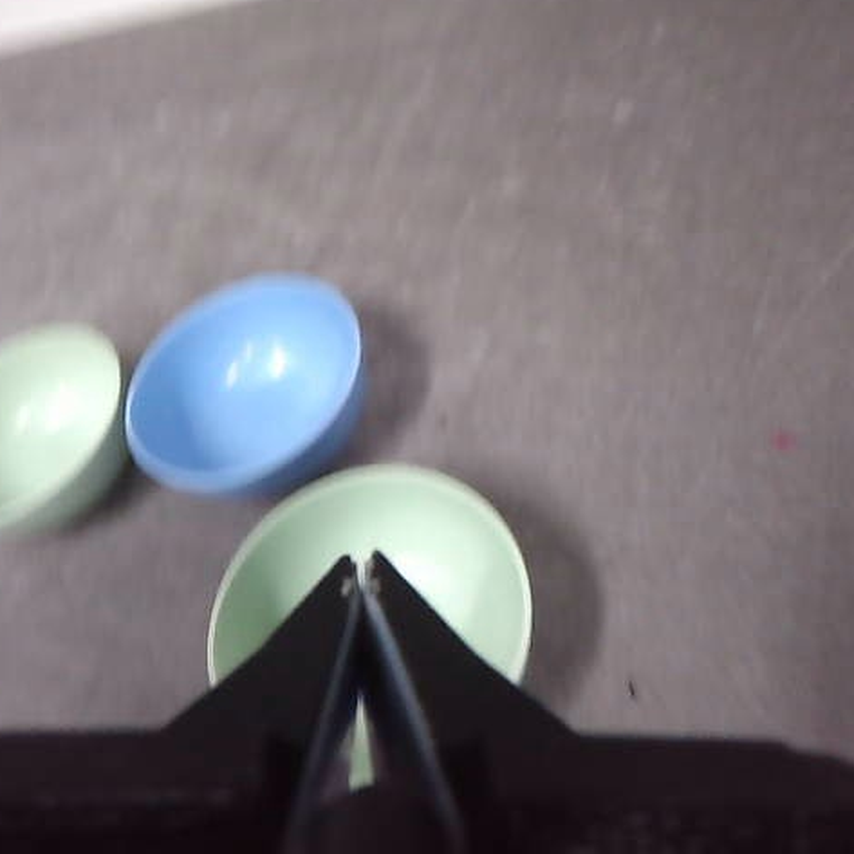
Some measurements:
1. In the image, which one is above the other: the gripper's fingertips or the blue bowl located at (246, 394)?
The blue bowl located at (246, 394) appears above the gripper's fingertips in the image.
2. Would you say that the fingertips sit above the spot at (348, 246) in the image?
No.
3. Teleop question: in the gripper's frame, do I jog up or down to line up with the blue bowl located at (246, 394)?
You'd move down.
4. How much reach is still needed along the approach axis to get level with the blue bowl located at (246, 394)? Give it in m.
About 0.341 m along the axis.
